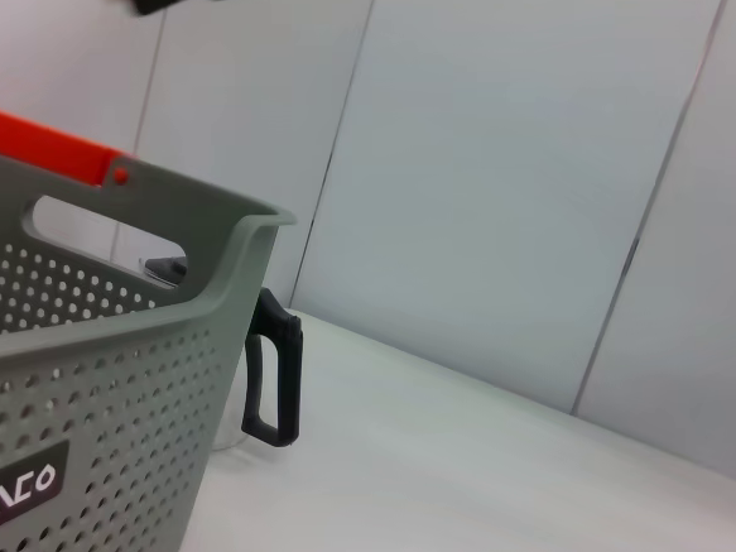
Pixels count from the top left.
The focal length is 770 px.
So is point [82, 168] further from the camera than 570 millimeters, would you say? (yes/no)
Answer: no
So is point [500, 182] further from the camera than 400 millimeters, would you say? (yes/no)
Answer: yes
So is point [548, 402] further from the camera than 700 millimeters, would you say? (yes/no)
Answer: yes
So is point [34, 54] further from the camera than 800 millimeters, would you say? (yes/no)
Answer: no
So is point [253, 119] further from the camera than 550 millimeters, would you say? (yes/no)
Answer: yes
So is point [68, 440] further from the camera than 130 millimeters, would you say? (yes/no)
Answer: yes
